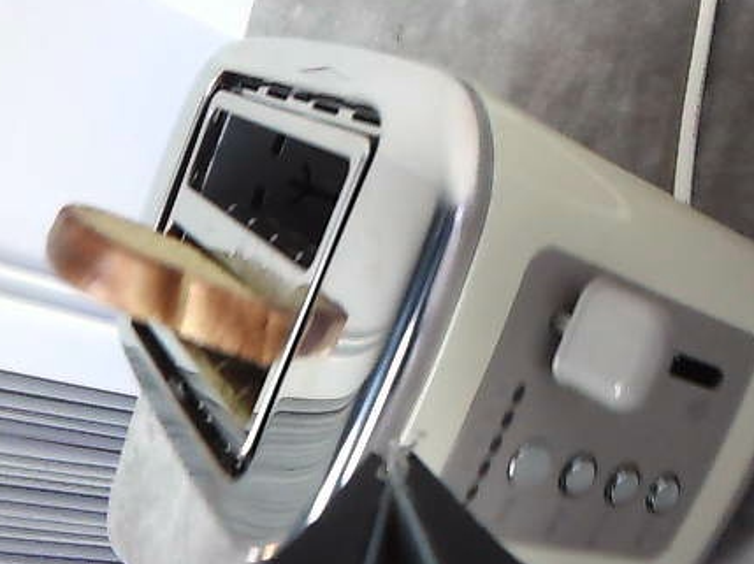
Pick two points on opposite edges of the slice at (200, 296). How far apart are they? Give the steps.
True span ≈ 8.1 cm
Edges: (47, 236), (289, 332)
Span in the image = √((289 - 47)² + (332 - 236)²) = 260 px
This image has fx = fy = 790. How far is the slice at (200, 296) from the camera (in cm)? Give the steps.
Distance = focal length · true span / span in the image = 790 · 8.1 / 260 = 24.6 cm
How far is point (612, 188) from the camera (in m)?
0.227
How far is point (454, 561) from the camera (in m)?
0.092
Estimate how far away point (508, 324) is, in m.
0.204
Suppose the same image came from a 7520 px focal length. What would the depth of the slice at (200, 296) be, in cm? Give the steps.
Distance = focal length · true span / span in the image = 7520 · 8.1 / 260 = 234.3 cm
